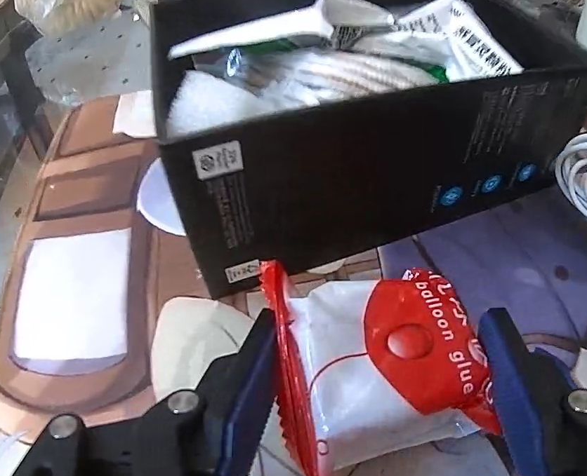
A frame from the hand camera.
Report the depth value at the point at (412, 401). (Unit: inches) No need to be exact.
4
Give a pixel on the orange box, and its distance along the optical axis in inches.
can't see any orange box
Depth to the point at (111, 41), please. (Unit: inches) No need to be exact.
13
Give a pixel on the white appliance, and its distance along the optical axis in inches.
not in this picture
